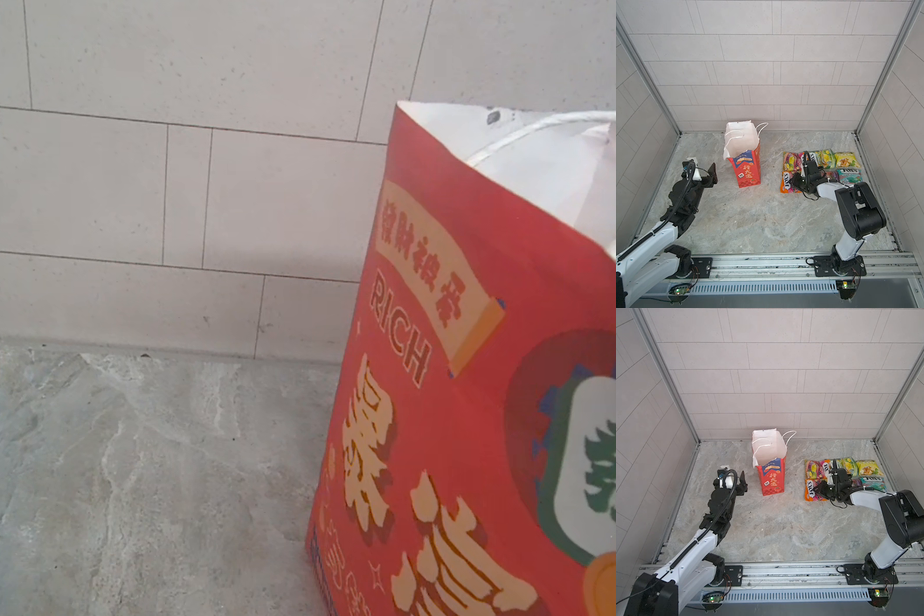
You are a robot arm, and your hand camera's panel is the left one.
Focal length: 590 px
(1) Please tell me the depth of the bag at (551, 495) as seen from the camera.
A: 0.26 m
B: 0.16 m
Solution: B
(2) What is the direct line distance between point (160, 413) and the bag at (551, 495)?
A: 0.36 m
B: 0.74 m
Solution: A
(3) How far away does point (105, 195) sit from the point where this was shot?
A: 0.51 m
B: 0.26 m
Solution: A
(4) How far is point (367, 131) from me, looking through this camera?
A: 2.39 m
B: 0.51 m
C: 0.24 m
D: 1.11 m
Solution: B
